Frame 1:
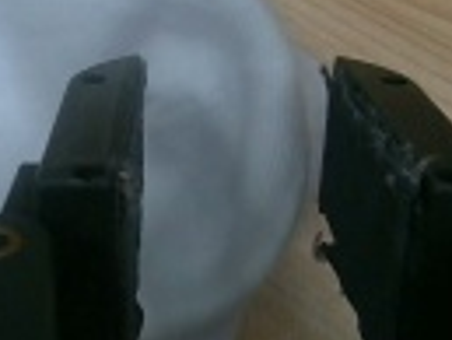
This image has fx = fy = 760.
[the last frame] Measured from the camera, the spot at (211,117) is four inches away.
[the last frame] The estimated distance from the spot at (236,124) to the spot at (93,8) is one inch.
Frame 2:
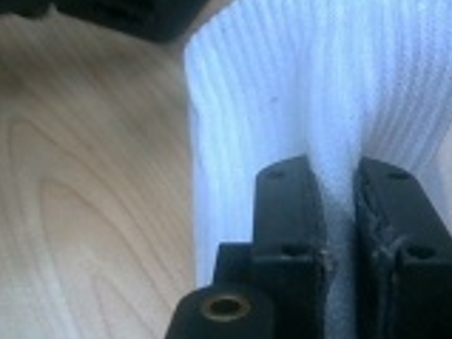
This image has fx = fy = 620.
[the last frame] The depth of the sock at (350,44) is four inches.
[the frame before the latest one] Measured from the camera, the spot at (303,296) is five inches away.
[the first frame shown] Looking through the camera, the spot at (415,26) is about six inches away.
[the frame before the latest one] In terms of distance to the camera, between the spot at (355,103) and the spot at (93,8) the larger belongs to the spot at (93,8).
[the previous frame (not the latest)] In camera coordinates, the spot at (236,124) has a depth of four inches.
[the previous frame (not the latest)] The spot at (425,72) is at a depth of six inches.
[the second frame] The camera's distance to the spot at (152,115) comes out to eight inches.
